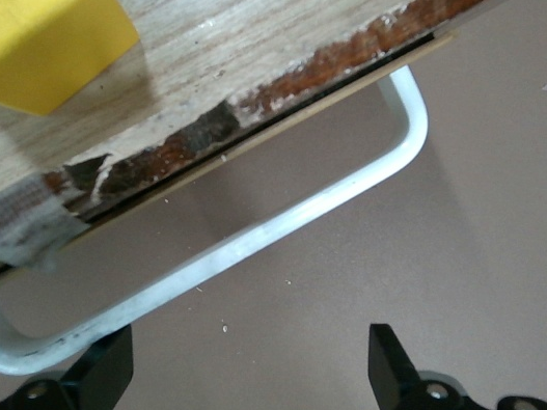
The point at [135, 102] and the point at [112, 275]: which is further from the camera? the point at [112, 275]
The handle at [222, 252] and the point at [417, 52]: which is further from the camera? the handle at [222, 252]
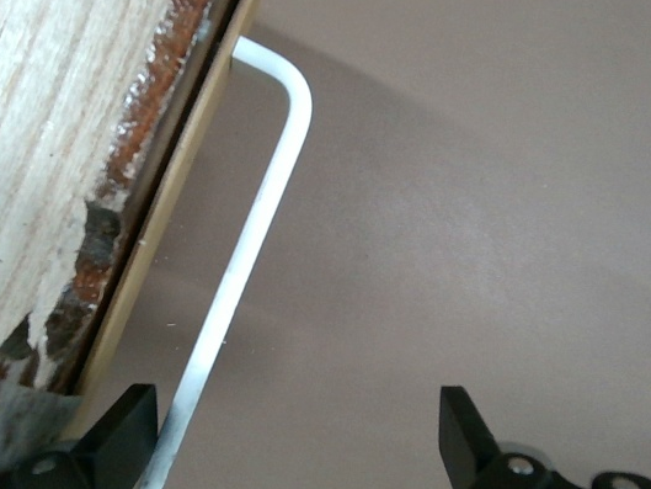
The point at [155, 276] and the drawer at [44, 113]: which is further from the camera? the point at [155, 276]
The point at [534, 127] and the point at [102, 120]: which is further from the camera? the point at [534, 127]
